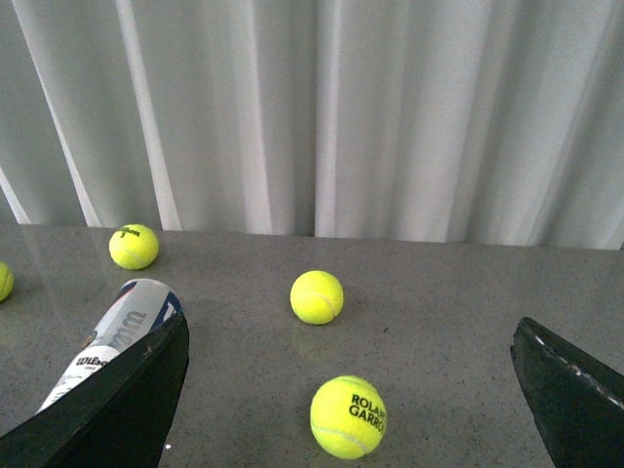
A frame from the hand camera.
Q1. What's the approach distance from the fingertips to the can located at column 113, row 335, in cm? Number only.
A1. 17.1

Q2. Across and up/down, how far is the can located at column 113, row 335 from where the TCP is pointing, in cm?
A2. left: 18.1, down: 17.1

